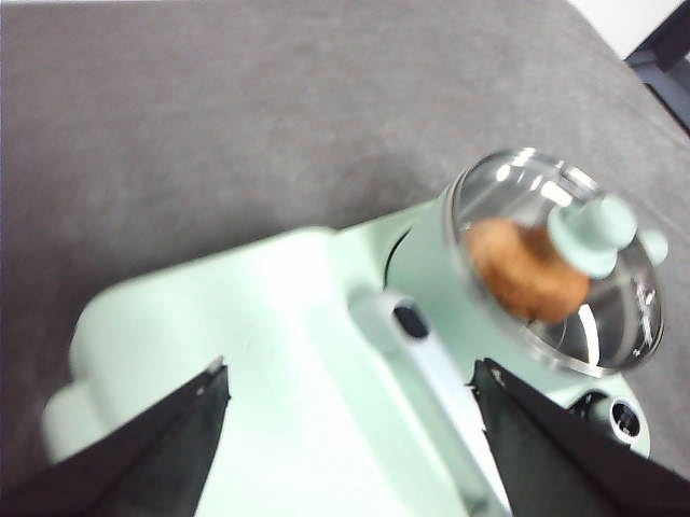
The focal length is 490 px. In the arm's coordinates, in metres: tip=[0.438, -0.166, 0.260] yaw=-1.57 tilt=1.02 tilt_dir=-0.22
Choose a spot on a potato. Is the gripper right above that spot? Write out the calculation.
Potato: pixel (526, 268)
Where the gripper would land: (256, 486)
Offset right in the image ~ 0.136 m
Offset up in the image ~ 0.116 m
Image right, in the arm's axes = (cos(yaw), sin(yaw)) = (cos(-1.57), sin(-1.57)) = (0.001, -1.000)
Image up, in the arm's axes = (-sin(yaw), cos(yaw)) = (1.000, 0.001)
Move = offset right * image right + offset up * image up = 0.136 * (0.001, -1.000) + 0.116 * (1.000, 0.001) = (0.116, -0.136) m
Target = tip + move = (0.438, -0.166) + (0.116, -0.136) = (0.554, -0.302) m
Distance to move = sqrt(0.116**2 + (-0.136)**2) = 0.179 m
Lined up (within 0.02 m)? 0.179 >= 0.02, so no
